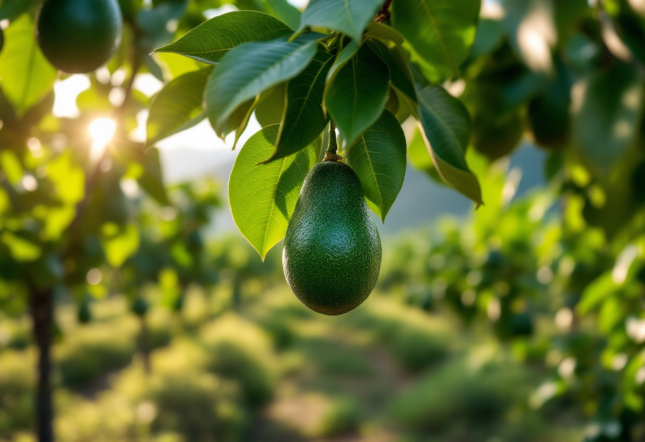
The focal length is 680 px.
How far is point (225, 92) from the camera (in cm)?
40.8
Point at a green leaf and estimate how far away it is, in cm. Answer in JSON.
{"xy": [227, 34], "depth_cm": 49.6}
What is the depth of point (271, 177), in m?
0.535
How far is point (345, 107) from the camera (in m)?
0.444
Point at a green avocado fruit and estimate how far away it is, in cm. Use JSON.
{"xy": [331, 242], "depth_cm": 51.0}
